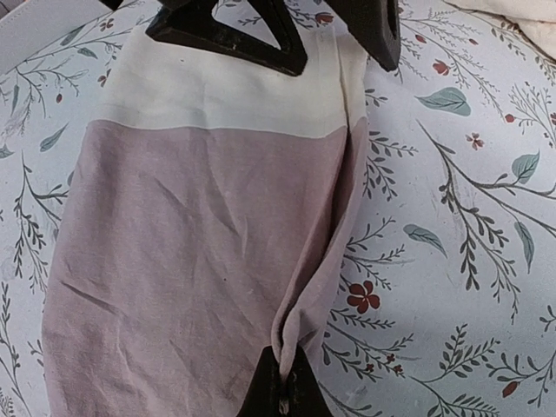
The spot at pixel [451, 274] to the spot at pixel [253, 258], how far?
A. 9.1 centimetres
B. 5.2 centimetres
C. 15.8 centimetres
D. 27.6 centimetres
A

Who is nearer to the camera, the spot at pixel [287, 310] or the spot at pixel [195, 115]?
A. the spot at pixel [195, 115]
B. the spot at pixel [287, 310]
B

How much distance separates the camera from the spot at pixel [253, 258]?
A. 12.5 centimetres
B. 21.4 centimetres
A

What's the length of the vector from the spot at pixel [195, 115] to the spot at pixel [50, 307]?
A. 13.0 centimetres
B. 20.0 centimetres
A

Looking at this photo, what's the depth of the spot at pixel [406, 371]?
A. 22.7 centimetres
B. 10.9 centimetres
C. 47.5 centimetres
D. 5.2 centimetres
B

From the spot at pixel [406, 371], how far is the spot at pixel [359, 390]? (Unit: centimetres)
2.2 centimetres

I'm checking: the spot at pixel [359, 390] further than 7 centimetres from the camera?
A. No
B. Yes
B

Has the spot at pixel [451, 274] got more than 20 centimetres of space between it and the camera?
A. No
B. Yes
A

